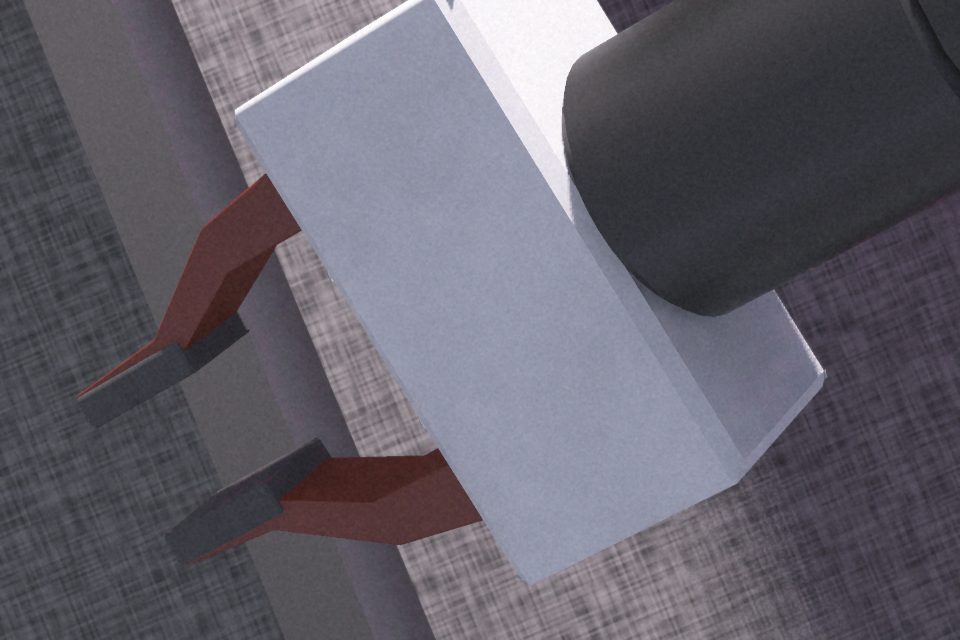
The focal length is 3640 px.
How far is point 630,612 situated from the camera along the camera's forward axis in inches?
68.04

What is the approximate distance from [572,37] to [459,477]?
0.09 meters

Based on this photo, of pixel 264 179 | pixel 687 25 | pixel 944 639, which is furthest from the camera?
pixel 944 639

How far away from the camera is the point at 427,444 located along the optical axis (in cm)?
173.4

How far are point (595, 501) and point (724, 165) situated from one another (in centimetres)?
7.6

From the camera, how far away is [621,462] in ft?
2.27

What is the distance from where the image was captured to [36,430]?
5.692 feet

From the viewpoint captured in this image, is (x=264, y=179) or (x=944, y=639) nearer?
(x=264, y=179)

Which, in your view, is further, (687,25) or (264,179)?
(264,179)

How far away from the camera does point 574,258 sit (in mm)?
682

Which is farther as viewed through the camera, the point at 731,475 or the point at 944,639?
the point at 944,639

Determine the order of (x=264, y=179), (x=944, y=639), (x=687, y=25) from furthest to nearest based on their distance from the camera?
(x=944, y=639) > (x=264, y=179) > (x=687, y=25)

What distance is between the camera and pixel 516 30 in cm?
68.9

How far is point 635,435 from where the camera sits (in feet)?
2.26

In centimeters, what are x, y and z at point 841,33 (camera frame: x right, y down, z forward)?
(6.4, -5.1, 64.6)

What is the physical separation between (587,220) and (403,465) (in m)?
0.10

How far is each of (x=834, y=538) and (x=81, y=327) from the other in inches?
14.69

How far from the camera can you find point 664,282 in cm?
68.0

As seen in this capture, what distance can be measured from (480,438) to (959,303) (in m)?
1.06

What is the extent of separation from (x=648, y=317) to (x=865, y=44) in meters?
0.07

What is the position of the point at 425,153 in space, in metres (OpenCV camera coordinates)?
(-0.010, -0.031, 0.687)

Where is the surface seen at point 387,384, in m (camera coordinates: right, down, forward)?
(-0.044, 0.031, 1.736)

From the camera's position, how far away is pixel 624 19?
1750mm
